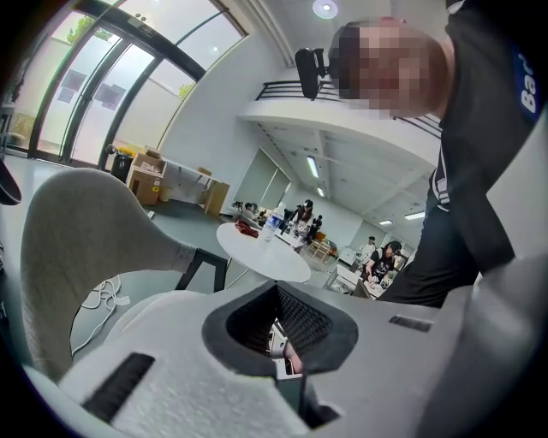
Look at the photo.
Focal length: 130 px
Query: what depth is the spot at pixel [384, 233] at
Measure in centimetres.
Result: 406.7 cm.
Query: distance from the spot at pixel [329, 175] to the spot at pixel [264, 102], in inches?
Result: 111.6 in.
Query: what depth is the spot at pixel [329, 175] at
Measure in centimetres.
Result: 388.9 cm.
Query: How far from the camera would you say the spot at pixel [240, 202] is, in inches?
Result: 163.0 in.
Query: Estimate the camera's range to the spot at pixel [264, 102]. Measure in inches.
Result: 85.9 in.
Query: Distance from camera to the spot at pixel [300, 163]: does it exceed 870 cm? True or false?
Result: False.
